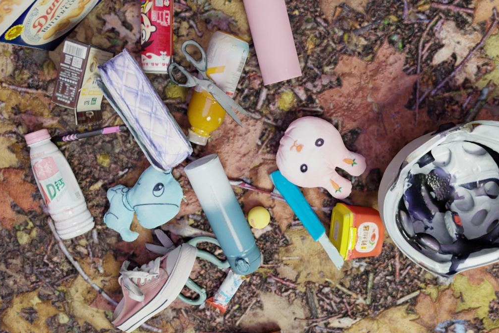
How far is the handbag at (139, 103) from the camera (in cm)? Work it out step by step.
Edge pixels: (108, 60), (178, 164)
True size across the line of sight: about 20.5 cm
Apparent size = sqrt((178 - 108)^2 + (164 - 60)^2) = 125 px
Focal length: about 460 px
Depth = focal length * true size / apparent size = 460 * 20.5 / 125 = 75.4 cm
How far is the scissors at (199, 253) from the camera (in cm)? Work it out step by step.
Edge pixels: (156, 229), (202, 303)
True size across the line of sight: about 16.7 cm
Apparent size = sqrt((202 - 156)^2 + (303 - 229)^2) = 87 px
Depth = focal length * true size / apparent size = 460 * 16.7 / 87 = 88.3 cm
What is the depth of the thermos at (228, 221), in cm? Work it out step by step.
Edge pixels: (198, 159), (252, 273)
True size across the line of sight: about 22.3 cm
Apparent size = sqrt((252 - 198)^2 + (273 - 159)^2) = 126 px
Depth = focal length * true size / apparent size = 460 * 22.3 / 126 = 81.4 cm
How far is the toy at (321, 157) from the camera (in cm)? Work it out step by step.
Edge pixels: (286, 128), (360, 175)
True size across the line of sight: about 15.1 cm
Apparent size = sqrt((360 - 286)^2 + (175 - 128)^2) = 88 px
Depth = focal length * true size / apparent size = 460 * 15.1 / 88 = 78.9 cm
